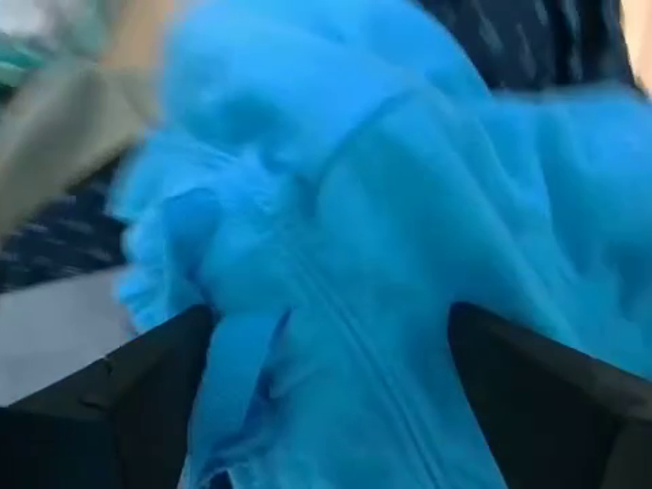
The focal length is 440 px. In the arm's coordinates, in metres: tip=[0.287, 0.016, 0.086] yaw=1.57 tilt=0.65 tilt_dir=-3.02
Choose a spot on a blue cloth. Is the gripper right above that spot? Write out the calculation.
Blue cloth: pixel (375, 232)
Where the gripper would land: (337, 326)
Gap right in the picture ≈ 0.009 m
Gap up in the picture ≈ 0.020 m
Picture right, in the arm's axes = (cos(yaw), sin(yaw)) = (cos(1.57), sin(1.57)) = (0.001, 1.000)
Picture up, in the arm's axes = (-sin(yaw), cos(yaw)) = (-1.000, 0.001)
Move = gap right × picture right + gap up × picture up = 0.009 × (0.001, 1.000) + 0.020 × (-1.000, 0.001) = (-0.020, 0.009) m
Target = tip + move = (0.287, 0.016) + (-0.020, 0.009) = (0.267, 0.025) m
Length of the move = √((-0.020)² + 0.009²) = 0.022 m
Lined up (within 0.02 m)? 0.022 ≥ 0.02, so no
